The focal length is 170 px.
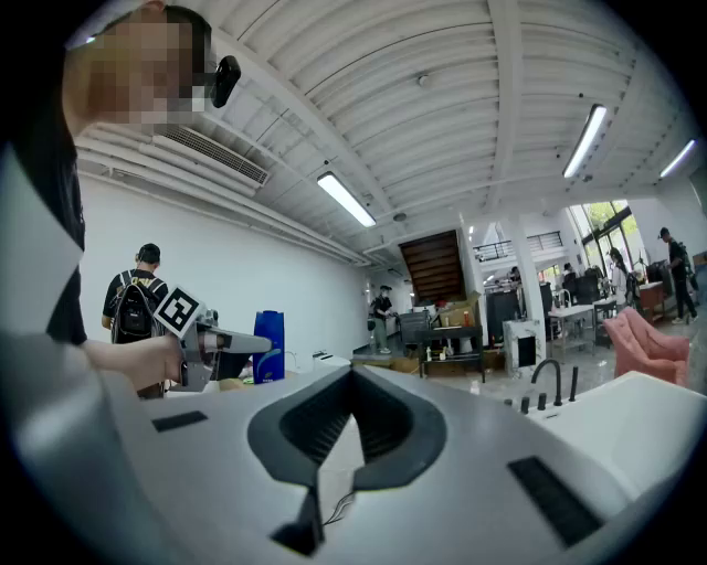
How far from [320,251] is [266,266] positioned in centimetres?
115.6

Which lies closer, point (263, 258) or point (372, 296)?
point (263, 258)

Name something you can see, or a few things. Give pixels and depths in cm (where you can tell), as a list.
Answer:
- bottle (267, 348): 24.4 cm
- tub (646, 412)

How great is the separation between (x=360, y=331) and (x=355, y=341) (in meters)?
0.360

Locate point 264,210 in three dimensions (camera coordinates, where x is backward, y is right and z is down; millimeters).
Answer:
(-1825, -1155, -911)

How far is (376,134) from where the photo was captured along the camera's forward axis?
4.434 ft

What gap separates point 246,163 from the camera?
4.242 ft

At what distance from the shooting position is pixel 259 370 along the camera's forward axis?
240mm

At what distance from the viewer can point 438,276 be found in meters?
4.214

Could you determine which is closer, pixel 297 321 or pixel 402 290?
pixel 297 321

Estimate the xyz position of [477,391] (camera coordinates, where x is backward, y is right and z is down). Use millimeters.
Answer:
(-629, 595, 535)

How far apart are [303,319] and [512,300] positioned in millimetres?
3674

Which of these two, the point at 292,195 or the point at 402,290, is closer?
the point at 292,195

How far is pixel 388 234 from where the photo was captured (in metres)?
3.551

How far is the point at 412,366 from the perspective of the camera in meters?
2.781

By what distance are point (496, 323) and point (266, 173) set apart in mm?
4003

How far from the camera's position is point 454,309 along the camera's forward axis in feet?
8.652

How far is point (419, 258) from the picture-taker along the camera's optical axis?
388.5cm
